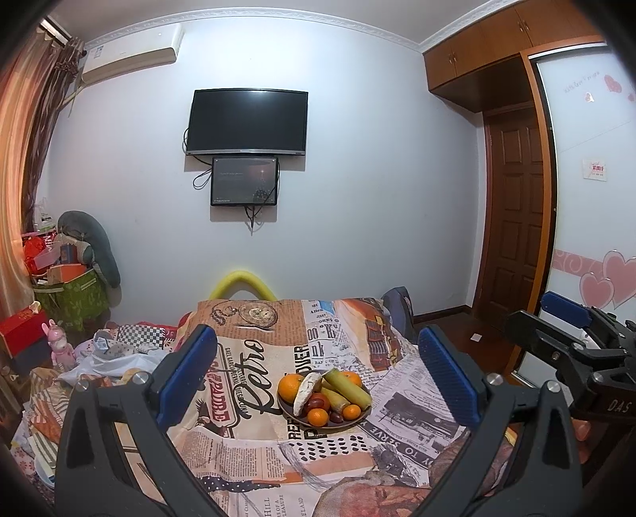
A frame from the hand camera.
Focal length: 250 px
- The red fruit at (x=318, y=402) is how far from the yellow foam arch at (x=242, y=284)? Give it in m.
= 1.20
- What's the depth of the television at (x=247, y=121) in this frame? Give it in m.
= 1.24
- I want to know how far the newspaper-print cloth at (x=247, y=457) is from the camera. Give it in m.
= 0.29
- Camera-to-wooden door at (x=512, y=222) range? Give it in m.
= 1.59
